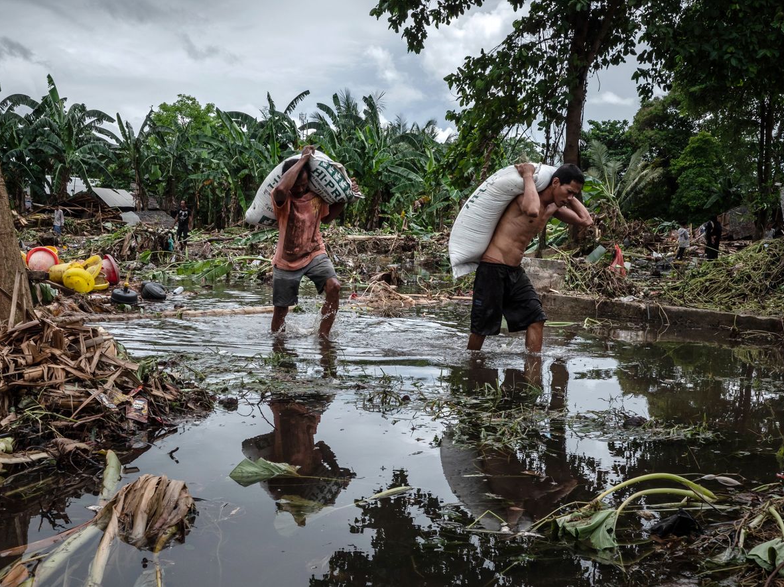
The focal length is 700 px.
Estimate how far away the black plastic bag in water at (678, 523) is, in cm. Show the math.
Edges: (649, 530), (699, 525)
True span: about 16.2 cm
Span in the image = sqrt((699 - 649)^2 + (530 - 525)^2) = 50 px
Depth = focal length * true span / span in the image = 700 * 16.2 / 50 = 226.8 cm
